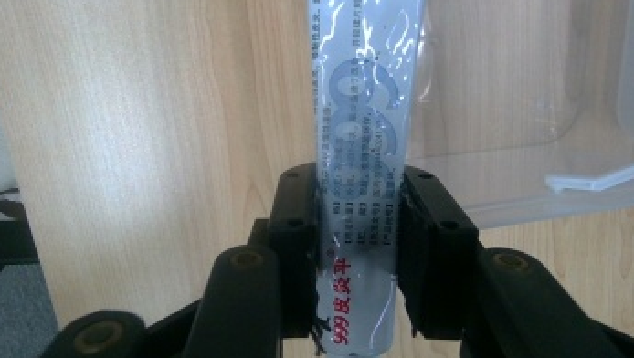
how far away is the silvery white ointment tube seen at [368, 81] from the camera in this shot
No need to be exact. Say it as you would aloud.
three inches

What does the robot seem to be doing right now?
Picking or placing a tube

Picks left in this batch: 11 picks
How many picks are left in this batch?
There are 11 picks left in this batch.

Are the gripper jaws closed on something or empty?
Closed on something

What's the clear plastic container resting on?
The clear container is on the wood-grain surface.

